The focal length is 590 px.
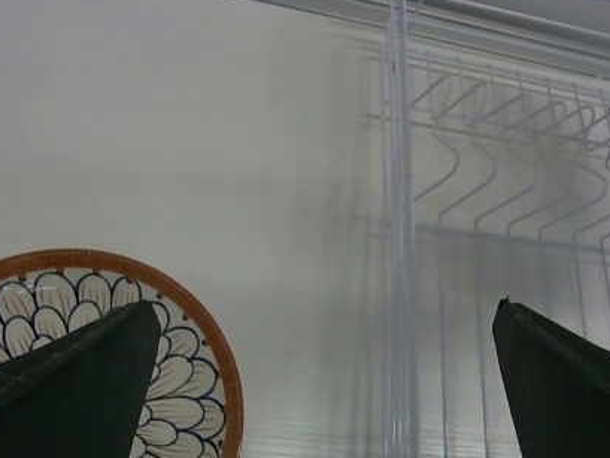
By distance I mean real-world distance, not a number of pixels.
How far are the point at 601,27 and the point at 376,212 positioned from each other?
0.358 metres

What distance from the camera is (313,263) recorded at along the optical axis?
43.6 cm

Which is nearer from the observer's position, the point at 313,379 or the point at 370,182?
the point at 313,379

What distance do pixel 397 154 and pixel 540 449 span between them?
1.258ft

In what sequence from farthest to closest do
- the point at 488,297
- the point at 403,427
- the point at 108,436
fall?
the point at 488,297 > the point at 403,427 > the point at 108,436

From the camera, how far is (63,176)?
1.386 ft

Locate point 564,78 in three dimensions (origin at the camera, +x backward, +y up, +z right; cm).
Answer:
(-57.1, 15.2, 26.1)

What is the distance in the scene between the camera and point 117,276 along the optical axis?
1.232ft

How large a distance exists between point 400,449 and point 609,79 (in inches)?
17.27

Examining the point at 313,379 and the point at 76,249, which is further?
the point at 313,379

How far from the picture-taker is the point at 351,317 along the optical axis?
0.425 metres

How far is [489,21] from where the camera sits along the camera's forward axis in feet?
1.897

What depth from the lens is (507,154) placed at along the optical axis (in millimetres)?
517

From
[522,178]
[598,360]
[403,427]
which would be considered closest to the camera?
[598,360]

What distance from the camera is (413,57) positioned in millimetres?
537

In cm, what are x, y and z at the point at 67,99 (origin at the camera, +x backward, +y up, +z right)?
(-44.7, 9.6, -17.5)

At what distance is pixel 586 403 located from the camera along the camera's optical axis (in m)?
0.088

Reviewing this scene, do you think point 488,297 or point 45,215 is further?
point 488,297

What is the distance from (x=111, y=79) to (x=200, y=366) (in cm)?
23.5

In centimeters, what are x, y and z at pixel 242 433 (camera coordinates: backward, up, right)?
(-35.4, -12.4, -3.7)

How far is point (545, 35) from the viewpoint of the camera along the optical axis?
1.934 ft

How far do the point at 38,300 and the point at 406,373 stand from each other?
9.79 inches

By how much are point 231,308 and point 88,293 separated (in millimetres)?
93
